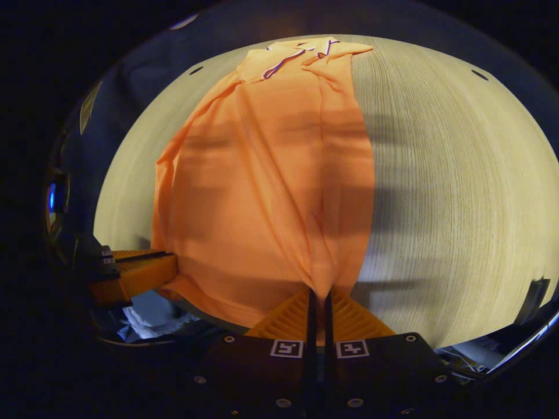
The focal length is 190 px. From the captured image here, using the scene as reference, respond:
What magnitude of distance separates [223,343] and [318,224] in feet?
0.368

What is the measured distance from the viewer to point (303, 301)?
0.115m

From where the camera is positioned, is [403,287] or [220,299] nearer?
[403,287]

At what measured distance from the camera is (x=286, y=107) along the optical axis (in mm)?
182

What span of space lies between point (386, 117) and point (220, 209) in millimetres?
205

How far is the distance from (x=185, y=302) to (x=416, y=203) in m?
0.279

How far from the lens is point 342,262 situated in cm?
13.0

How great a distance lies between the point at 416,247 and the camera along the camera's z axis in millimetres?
119

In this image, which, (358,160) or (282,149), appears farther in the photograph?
(282,149)

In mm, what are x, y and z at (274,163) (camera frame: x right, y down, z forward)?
(-6, -47, 166)

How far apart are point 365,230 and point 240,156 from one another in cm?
14.2

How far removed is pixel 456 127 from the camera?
0.123 meters

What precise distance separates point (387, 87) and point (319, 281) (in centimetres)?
27.1

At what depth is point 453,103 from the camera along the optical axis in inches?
5.08

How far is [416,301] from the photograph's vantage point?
0.108 meters

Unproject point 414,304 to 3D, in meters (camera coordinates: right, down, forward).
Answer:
(0.108, 0.093, 0.107)

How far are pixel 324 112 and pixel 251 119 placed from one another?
8.1cm

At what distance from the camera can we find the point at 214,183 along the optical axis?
0.619ft

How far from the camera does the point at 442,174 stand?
122 millimetres

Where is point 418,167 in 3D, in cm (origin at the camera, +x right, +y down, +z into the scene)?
(12.5, -4.6, 13.3)

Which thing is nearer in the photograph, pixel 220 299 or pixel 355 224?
pixel 355 224
